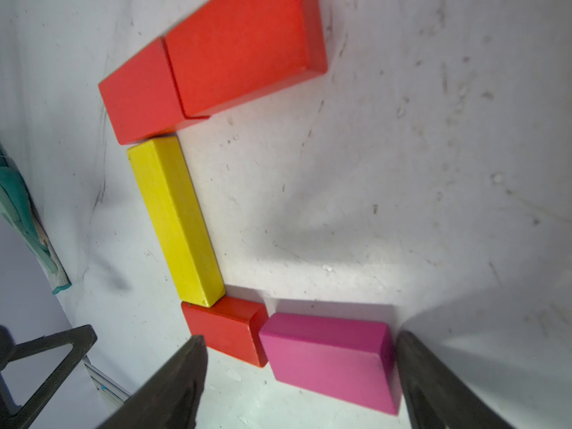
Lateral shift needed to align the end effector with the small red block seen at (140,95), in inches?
Left: 2.9in

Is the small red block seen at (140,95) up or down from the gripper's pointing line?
Up

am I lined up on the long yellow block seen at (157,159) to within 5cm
No

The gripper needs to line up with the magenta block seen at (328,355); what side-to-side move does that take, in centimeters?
Right: 1.2cm

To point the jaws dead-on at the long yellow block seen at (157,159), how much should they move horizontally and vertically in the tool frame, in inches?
Left: 2.8in and up: 2.2in

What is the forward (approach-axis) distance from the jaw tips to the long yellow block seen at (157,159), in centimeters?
5.2cm

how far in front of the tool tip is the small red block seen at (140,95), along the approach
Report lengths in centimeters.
5.5cm

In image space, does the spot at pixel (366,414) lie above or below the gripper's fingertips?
Below

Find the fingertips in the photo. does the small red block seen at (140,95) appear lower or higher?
Higher

